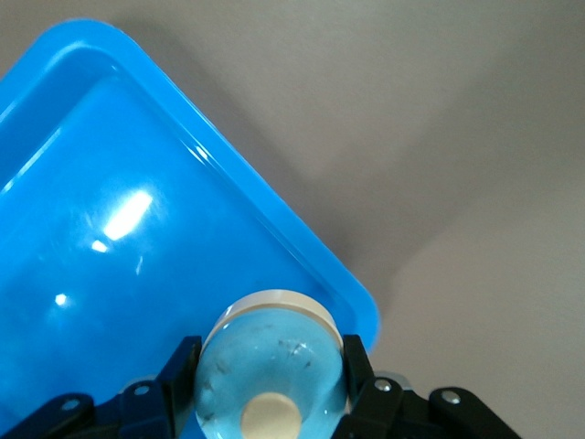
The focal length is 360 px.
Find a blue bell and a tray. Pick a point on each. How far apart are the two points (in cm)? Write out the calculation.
Blue bell: at (274, 352), depth ≈ 12.1 cm
Tray: at (110, 229), depth ≈ 23.2 cm
Difference across the image ≈ 12.2 cm
Depth difference = 23.2 - 12.1 = 11.1 cm
Total distance = √(difference across the image² + depth difference²) = √(12.2² + 11.1²) = 16.5 cm
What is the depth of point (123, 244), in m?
0.235
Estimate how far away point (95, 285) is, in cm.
24.1
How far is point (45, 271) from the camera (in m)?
0.237
